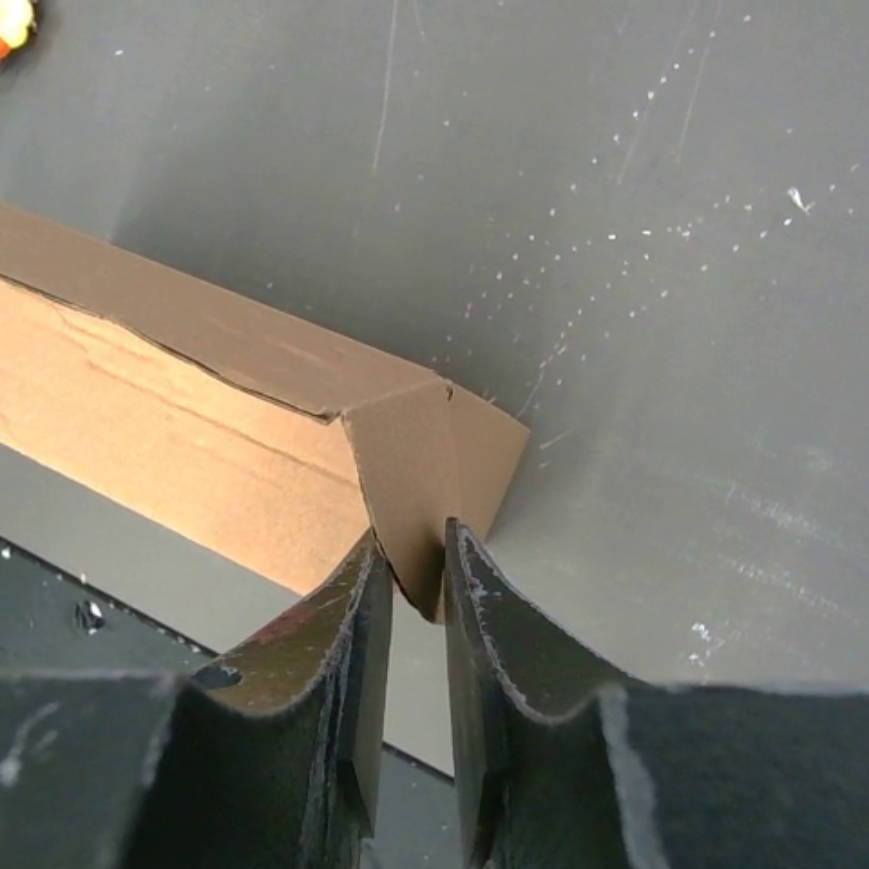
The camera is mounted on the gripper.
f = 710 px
**Estimate the left/right move needed to align the gripper with the thicker cardboard box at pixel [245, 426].
1) left by 42mm
2) right by 42mm**
1

